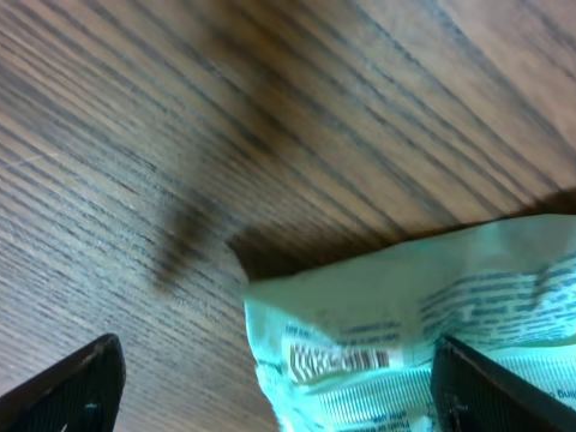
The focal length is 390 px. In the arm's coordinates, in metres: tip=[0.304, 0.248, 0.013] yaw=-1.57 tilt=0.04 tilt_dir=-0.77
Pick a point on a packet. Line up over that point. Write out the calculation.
Packet: at (515, 282)
Going straight down, the gripper lands at: (275, 349)
Error right in the image ~ 0.057 m
Error up in the image ~ 0.018 m
Image right, in the arm's axes = (cos(yaw), sin(yaw)) = (cos(-1.57), sin(-1.57)) = (0.001, -1.000)
Image up, in the arm's axes = (-sin(yaw), cos(yaw)) = (1.000, 0.001)
Move = error right * image right + error up * image up = 0.057 * (0.001, -1.000) + 0.018 * (1.000, 0.001) = (0.018, -0.057) m
Target = tip + move = (0.304, 0.248) + (0.018, -0.057) = (0.322, 0.191) m
Length of the move = sqrt(0.018**2 + (-0.057)**2) = 0.060 m
Lined up before moving (within 0.02 m)? 0.060 >= 0.02, so no
